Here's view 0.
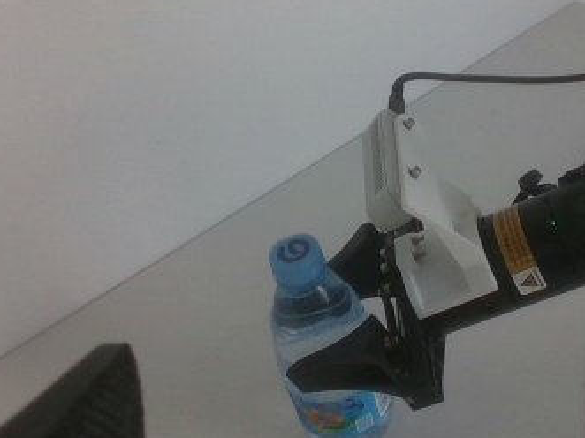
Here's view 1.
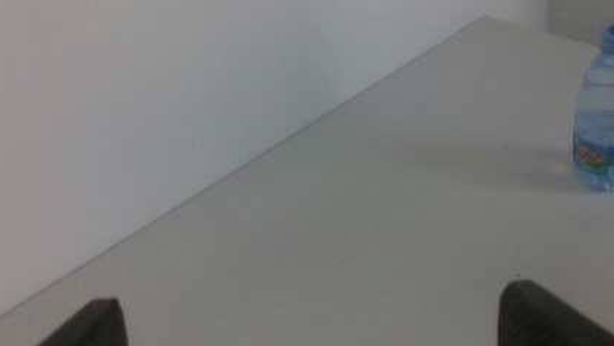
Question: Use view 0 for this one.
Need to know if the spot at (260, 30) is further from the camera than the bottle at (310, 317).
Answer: Yes.

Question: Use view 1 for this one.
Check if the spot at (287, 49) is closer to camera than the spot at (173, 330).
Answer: No.

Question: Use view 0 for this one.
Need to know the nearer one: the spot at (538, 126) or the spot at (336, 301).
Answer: spot at (336, 301)

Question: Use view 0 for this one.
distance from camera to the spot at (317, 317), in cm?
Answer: 46.5

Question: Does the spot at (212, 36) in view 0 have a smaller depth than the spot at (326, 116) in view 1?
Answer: Yes.

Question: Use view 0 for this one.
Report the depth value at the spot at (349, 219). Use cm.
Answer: 73.5

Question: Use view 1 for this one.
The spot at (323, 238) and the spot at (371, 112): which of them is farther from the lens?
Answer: spot at (371, 112)

